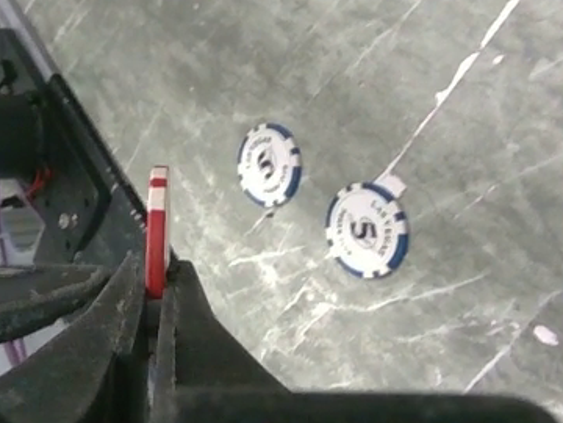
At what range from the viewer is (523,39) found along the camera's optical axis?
0.804 feet

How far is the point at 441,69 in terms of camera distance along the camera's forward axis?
26.7cm

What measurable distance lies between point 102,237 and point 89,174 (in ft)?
0.139

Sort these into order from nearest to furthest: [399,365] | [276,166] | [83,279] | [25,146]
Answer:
[83,279]
[399,365]
[276,166]
[25,146]

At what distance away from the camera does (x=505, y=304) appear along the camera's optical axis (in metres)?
0.257

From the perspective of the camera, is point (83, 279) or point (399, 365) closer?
point (83, 279)

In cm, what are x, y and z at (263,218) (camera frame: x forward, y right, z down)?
(33.9, -1.0, 0.3)

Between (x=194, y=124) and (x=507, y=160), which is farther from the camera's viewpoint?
(x=194, y=124)

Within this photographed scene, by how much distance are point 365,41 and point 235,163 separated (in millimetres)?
96

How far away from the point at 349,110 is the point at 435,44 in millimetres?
47

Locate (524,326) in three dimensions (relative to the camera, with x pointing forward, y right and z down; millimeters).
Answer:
(253, 84, 40)

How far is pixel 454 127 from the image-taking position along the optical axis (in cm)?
26.5

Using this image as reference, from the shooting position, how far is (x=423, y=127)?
0.274 metres

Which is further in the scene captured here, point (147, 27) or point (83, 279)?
point (147, 27)

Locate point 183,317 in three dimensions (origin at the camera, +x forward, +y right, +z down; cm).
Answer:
(10.4, -1.5, 1.6)

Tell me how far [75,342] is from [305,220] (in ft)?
0.757

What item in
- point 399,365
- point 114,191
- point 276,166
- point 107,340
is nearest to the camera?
point 107,340

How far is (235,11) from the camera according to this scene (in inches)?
13.46

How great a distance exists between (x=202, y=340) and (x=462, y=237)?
0.189 metres

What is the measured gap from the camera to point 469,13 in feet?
0.844

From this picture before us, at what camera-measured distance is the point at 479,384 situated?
0.266m

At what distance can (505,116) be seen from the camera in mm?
252

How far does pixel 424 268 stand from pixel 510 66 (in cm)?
8.2
